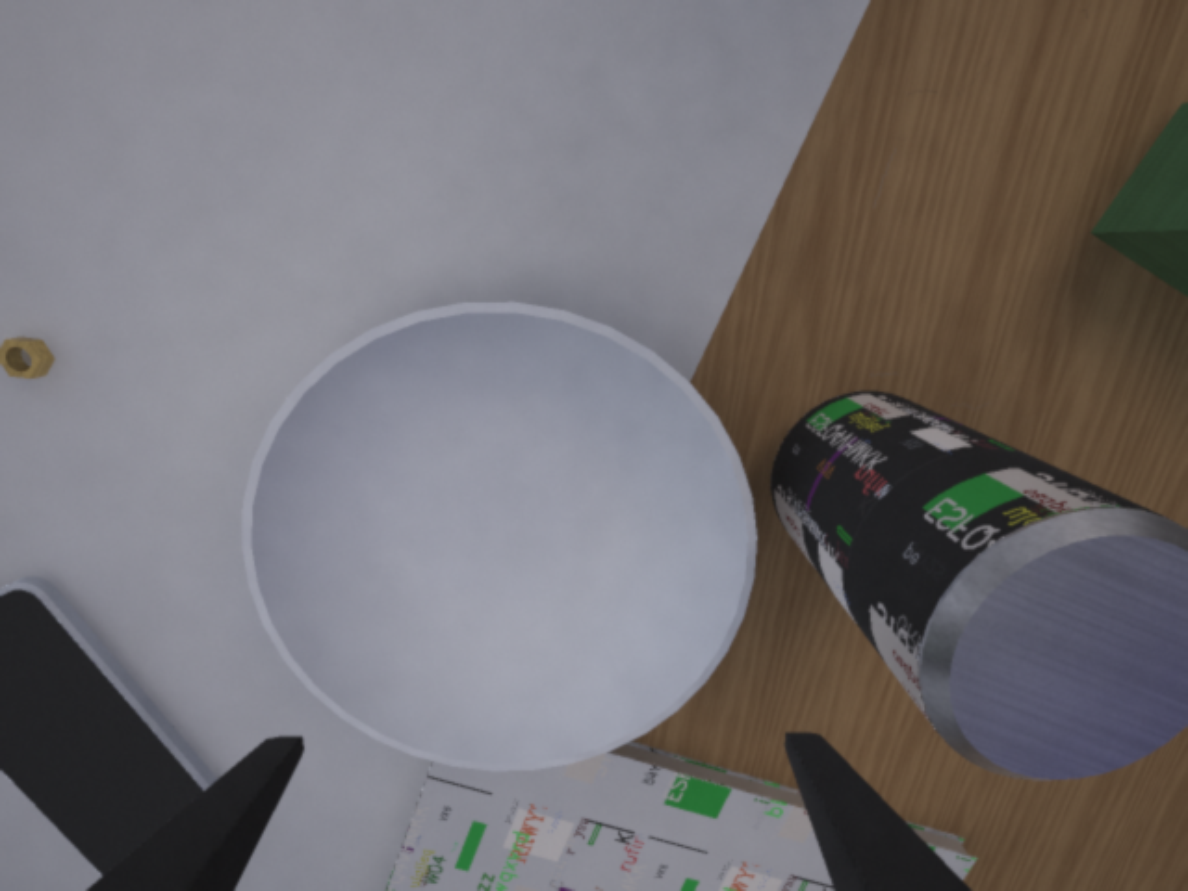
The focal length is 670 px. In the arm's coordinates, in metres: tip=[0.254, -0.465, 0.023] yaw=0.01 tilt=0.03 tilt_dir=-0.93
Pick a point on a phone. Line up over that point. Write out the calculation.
Phone: pixel (84, 730)
Going straight down, the gripper lands at: (558, 526)
Error right in the picture ≈ -0.192 m
Error up in the picture ≈ -0.085 m
Picture right, in the arm's axes = (cos(yaw), sin(yaw)) = (cos(0.01), sin(0.01)) = (1.000, 0.010)
Picture up, in the arm's axes = (-sin(yaw), cos(yaw)) = (-0.010, 1.000)
Move = error right × picture right + error up × picture up = -0.192 × (1.000, 0.010) + (-0.085) × (-0.010, 1.000) = (-0.191, -0.087) m
Goal = tip + move = (0.254, -0.465) + (-0.191, -0.087) = (0.063, -0.552) m
Length of the move = √((-0.191)² + (-0.087)²) = 0.210 m
Lined up already (within 0.02 m)? 0.210 ≥ 0.02, so no
